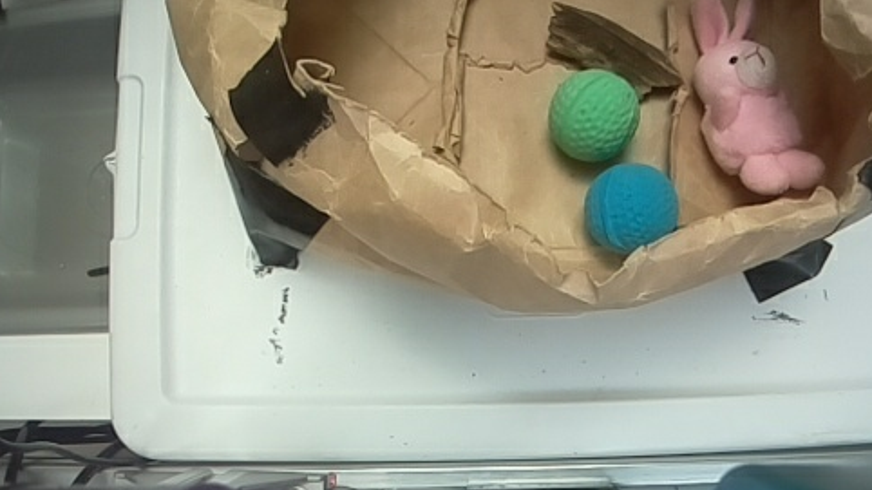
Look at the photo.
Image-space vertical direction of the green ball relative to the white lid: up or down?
up
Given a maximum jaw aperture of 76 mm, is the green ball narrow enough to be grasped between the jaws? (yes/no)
yes
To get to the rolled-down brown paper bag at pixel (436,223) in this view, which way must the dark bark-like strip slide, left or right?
left
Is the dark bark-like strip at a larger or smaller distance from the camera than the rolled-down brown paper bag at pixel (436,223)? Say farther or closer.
farther
